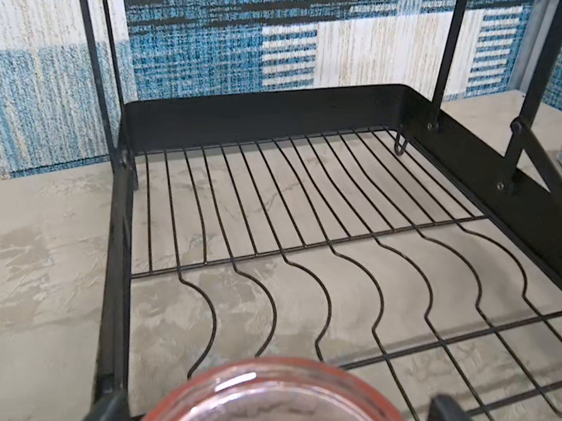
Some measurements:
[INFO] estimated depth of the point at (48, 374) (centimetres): 24.6
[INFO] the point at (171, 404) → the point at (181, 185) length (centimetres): 30.2
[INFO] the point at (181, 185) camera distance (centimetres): 38.2
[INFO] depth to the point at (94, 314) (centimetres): 27.8
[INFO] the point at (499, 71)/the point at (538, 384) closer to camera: point at (538, 384)
